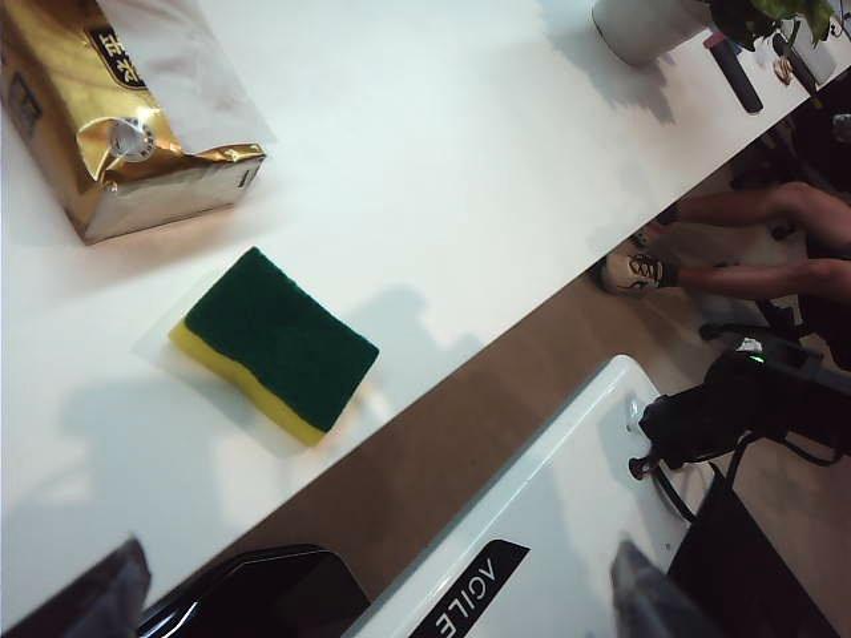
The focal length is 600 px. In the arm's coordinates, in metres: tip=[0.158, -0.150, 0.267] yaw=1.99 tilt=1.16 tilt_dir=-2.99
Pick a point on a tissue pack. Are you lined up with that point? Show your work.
Tissue pack: at (119, 126)
Spot straight below the gripper: below the picture
Gap right in the picture ≈ -0.078 m
Gap up in the picture ≈ 0.224 m
Picture right, in the arm's axes = (cos(yaw), sin(yaw)) = (cos(1.99), sin(1.99)) = (-0.407, 0.913)
Picture up, in the arm's axes = (-sin(yaw), cos(yaw)) = (-0.913, -0.407)
Move = gap right · picture right + gap up · picture up = -0.078 · (-0.407, 0.913) + 0.224 · (-0.913, -0.407) = (-0.173, -0.162) m
Goal = tip + move = (0.158, -0.150) + (-0.173, -0.162) = (-0.015, -0.312) m
Distance to move = √((-0.173)² + (-0.162)²) = 0.237 m
Lined up (within 0.02 m)? 0.237 ≥ 0.02, so no
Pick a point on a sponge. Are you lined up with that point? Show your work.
Sponge: at (278, 339)
Spot straight below the gripper: below the picture
Gap right in the picture ≈ 0.032 m
Gap up in the picture ≈ 0.160 m
Picture right, in the arm's axes = (cos(yaw), sin(yaw)) = (cos(1.99), sin(1.99)) = (-0.407, 0.913)
Picture up, in the arm's axes = (-sin(yaw), cos(yaw)) = (-0.913, -0.407)
Move = gap right · picture right + gap up · picture up = 0.032 · (-0.407, 0.913) + 0.160 · (-0.913, -0.407) = (-0.159, -0.036) m
Goal = tip + move = (0.158, -0.150) + (-0.159, -0.036) = (-0.001, -0.186) m
Distance to move = √((-0.159)² + (-0.036)²) = 0.163 m
Lined up (within 0.02 m)? 0.163 ≥ 0.02, so no
